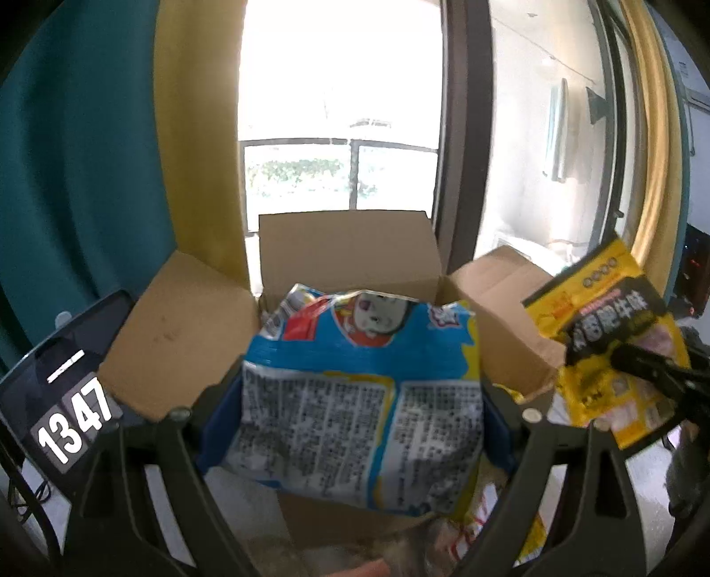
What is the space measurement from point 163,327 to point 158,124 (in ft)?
0.584

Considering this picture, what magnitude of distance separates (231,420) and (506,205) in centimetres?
236.7

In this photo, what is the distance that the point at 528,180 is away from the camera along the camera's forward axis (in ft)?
5.453

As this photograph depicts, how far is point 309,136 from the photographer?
4.983 ft

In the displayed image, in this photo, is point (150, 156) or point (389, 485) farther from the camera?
point (150, 156)

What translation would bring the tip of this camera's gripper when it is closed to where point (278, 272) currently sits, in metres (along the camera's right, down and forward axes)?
(-0.094, -0.054, 0.206)

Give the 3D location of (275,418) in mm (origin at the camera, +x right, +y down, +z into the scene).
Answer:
(-27, 45, 84)

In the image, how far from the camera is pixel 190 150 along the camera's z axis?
0.643 feet

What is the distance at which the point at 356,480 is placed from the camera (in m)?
0.072

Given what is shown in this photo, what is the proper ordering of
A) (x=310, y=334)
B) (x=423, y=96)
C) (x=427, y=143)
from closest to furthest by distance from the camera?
(x=310, y=334)
(x=423, y=96)
(x=427, y=143)

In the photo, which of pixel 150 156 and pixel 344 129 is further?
pixel 344 129

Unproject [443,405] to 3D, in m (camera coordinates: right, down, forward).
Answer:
(0.030, 0.039, 0.081)

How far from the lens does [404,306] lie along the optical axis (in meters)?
0.101

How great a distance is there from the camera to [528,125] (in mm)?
1419

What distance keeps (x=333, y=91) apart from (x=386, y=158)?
0.610 m

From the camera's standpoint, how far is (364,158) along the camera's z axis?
5.621 feet

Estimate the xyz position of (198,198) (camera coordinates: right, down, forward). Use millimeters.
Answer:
(-155, -90, 231)

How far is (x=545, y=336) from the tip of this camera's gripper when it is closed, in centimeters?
14.4

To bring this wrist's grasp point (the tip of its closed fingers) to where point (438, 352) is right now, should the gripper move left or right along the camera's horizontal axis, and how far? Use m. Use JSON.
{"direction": "right", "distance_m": 0.030}

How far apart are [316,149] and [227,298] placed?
1599 mm

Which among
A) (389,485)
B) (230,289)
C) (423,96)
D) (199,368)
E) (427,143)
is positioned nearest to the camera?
(389,485)

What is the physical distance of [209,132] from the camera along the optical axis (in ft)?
0.639

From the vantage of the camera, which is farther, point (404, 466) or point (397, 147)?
point (397, 147)

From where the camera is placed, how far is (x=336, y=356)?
92mm

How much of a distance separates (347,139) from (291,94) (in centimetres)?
48.0

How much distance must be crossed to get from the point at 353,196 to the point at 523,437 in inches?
73.96

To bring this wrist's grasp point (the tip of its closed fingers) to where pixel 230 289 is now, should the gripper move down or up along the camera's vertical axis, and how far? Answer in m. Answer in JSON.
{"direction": "up", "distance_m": 0.033}
